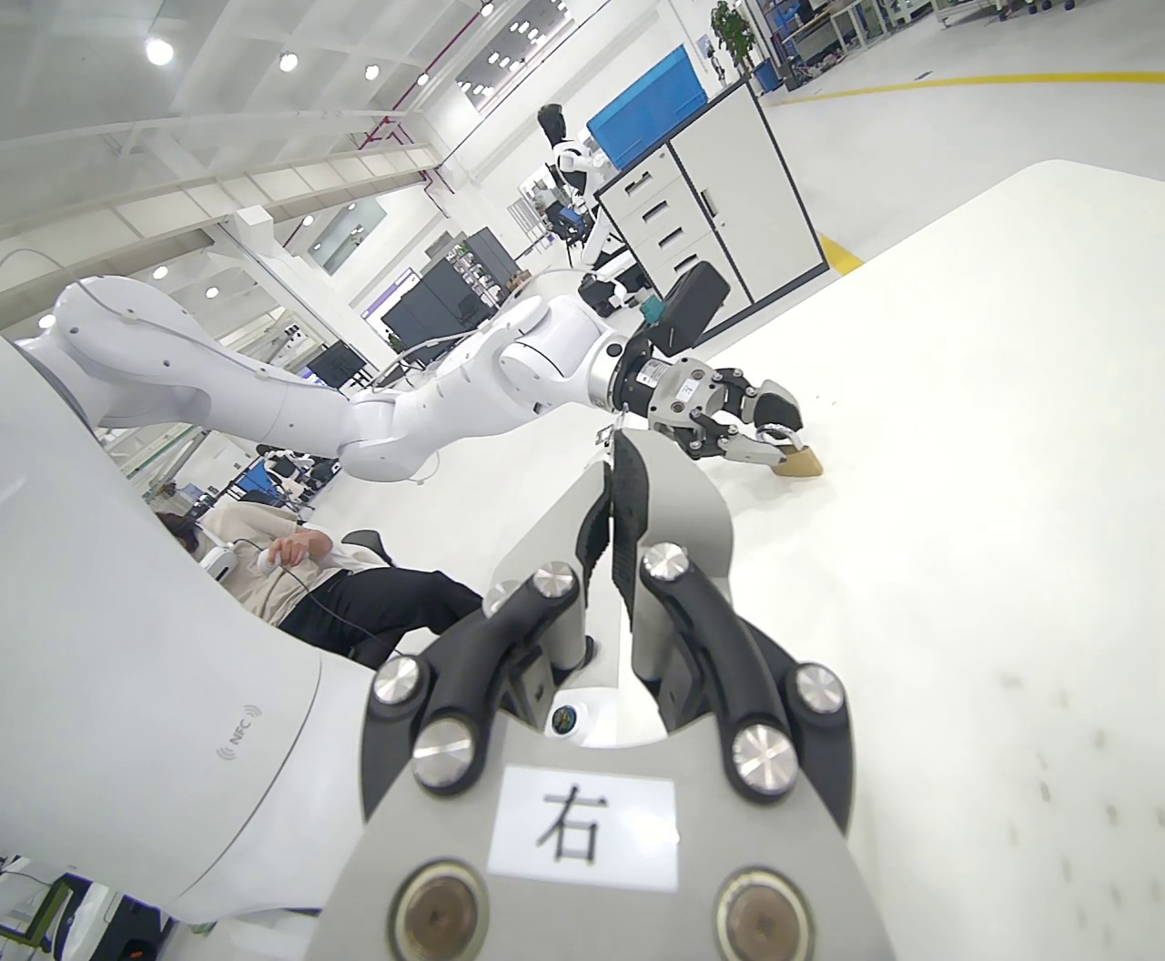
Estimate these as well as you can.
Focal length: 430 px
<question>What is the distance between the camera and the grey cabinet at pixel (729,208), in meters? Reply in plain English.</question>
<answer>The distance between the lens and the grey cabinet at pixel (729,208) is 1.875 m.</answer>
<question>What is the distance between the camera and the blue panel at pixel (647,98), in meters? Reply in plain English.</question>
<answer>The distance between the lens and the blue panel at pixel (647,98) is 1.626 m.</answer>
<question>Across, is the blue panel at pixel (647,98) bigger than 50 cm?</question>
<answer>no</answer>
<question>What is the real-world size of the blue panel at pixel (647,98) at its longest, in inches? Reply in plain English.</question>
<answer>Based on the photo, the length of the blue panel at pixel (647,98) is estimated at 17.2 in.</answer>
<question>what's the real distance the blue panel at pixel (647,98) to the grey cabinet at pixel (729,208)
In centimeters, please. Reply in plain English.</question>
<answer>The distance separating the blue panel at pixel (647,98) and the grey cabinet at pixel (729,208) is roughly 55.6 cm.</answer>
